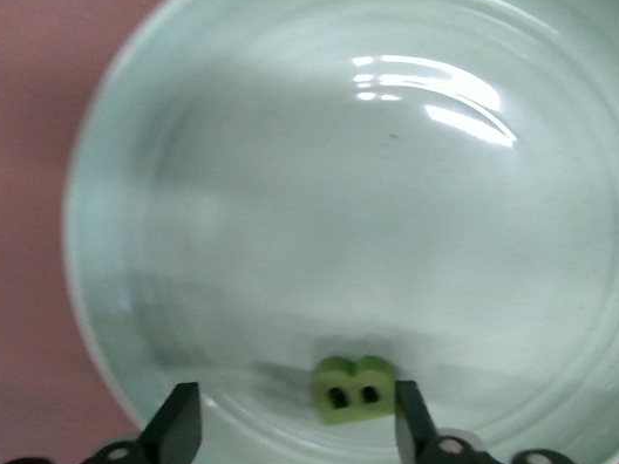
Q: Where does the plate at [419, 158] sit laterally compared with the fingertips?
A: Right by 40 millimeters
